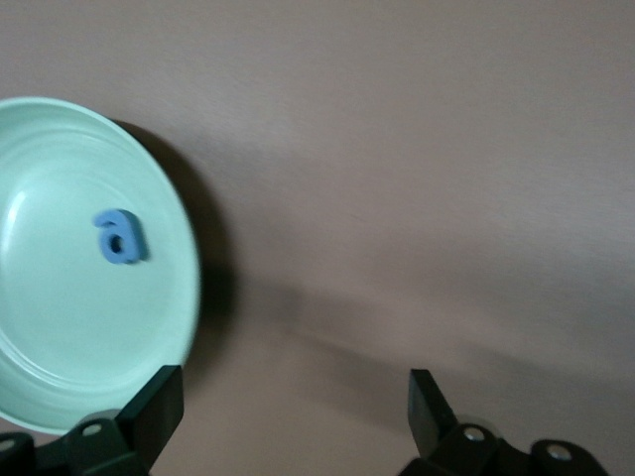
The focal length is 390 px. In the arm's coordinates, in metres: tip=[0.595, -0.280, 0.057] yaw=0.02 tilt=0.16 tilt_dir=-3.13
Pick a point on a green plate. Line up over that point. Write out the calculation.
Green plate: at (61, 327)
Spot straight below the gripper: (320, 338)
Offset right in the picture ≈ -0.174 m
Offset up in the picture ≈ 0.000 m
Picture right, in the arm's axes = (cos(yaw), sin(yaw)) = (cos(0.02), sin(0.02)) = (1.000, 0.020)
Picture up, in the arm's axes = (-sin(yaw), cos(yaw)) = (-0.020, 1.000)
Move = offset right · picture right + offset up · picture up = -0.174 · (1.000, 0.020) + 0.000 · (-0.020, 1.000) = (-0.174, -0.003) m
New position = tip + move = (0.595, -0.280) + (-0.174, -0.003) = (0.421, -0.283) m
Distance to move = √((-0.174)² + (-0.003)²) = 0.174 m
Lined up to begin with (within 0.02 m)? 0.174 ≥ 0.02, so no
